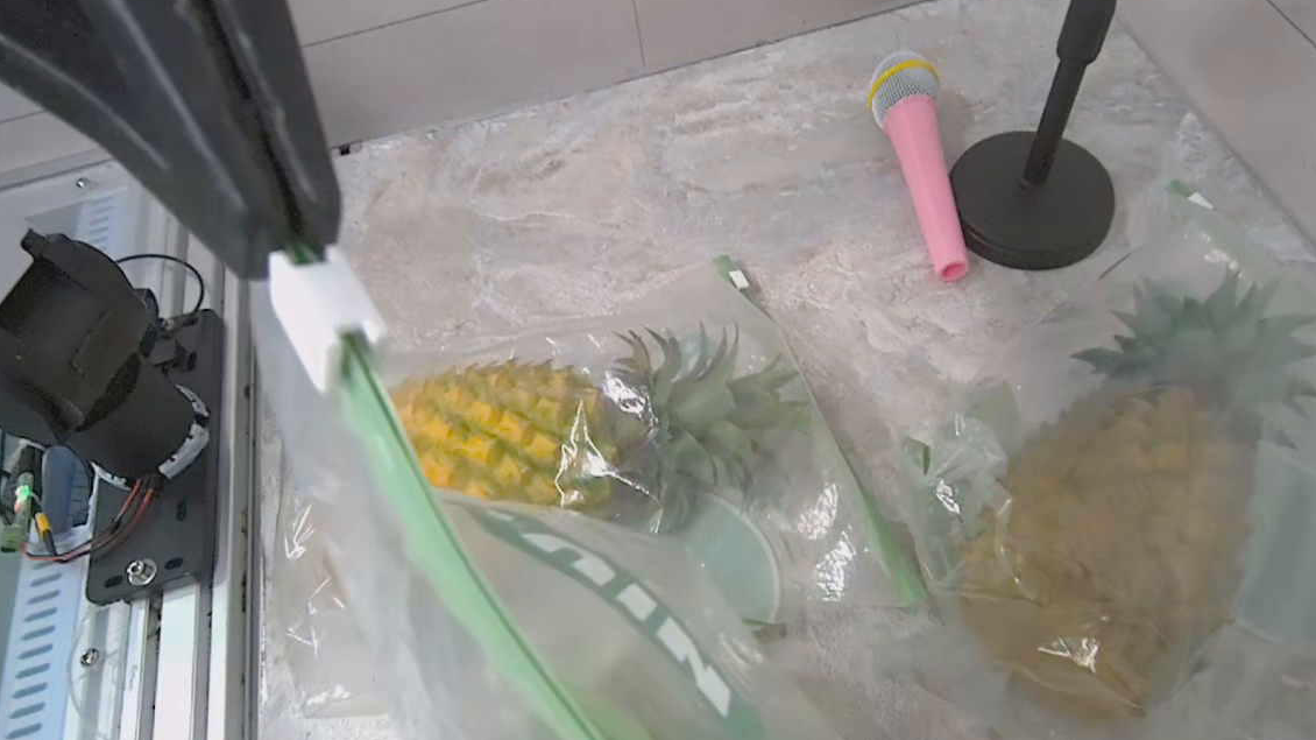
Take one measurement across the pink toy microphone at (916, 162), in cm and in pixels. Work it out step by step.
Actual size ≈ 15.8 cm
Edge pixels: (898, 53), (933, 264)
Size in the image = √((933 − 898)² + (264 − 53)²) = 214 px
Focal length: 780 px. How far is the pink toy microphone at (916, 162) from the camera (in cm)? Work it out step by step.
Distance from the camera = focal length × actual size / size in the image = 780 × 15.8 / 214 = 57.6 cm
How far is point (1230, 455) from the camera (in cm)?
36.3
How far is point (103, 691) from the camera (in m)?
0.444
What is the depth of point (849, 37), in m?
0.683
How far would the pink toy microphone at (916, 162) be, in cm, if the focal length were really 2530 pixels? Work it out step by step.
Distance from the camera = focal length × actual size / size in the image = 2530 × 15.8 / 214 = 186.8 cm
